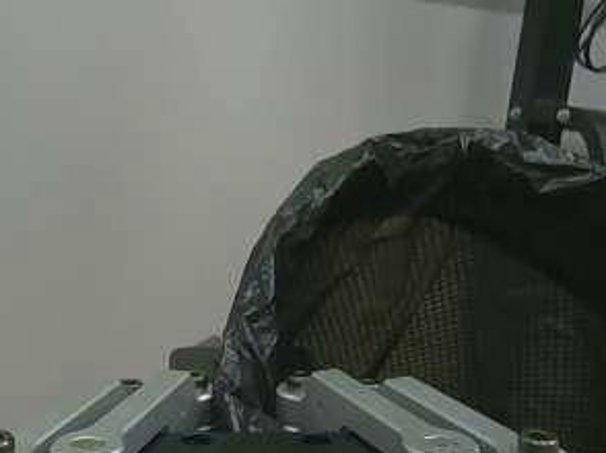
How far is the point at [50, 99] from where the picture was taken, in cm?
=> 82.5 cm.
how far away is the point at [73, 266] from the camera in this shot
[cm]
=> 86.4 cm.
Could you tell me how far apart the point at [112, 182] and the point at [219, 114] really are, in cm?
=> 13.8 cm.
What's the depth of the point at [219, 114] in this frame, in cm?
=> 87.9 cm.
